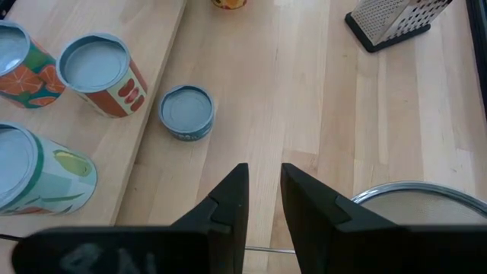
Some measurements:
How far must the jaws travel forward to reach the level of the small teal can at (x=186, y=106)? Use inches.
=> 7.7
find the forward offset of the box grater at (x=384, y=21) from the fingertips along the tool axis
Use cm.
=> 27.6
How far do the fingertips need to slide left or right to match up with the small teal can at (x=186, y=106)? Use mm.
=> 79 left
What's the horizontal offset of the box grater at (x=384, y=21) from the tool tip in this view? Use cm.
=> 18.5 right
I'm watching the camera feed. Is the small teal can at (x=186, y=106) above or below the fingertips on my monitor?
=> above
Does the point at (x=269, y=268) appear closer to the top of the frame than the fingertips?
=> no
